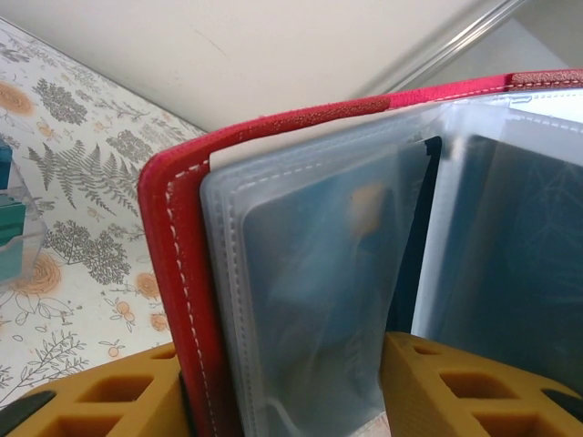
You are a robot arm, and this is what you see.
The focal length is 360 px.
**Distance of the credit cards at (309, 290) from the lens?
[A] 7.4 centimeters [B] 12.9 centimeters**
[A] 7.4 centimeters

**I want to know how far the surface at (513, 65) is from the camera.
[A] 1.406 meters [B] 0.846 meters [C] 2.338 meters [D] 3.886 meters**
[B] 0.846 meters

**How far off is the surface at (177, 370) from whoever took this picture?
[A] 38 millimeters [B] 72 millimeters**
[B] 72 millimeters

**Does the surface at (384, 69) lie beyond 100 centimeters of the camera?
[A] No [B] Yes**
[A] No

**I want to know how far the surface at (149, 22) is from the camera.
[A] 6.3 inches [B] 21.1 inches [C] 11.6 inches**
[B] 21.1 inches

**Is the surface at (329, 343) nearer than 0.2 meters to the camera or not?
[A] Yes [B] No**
[A] Yes

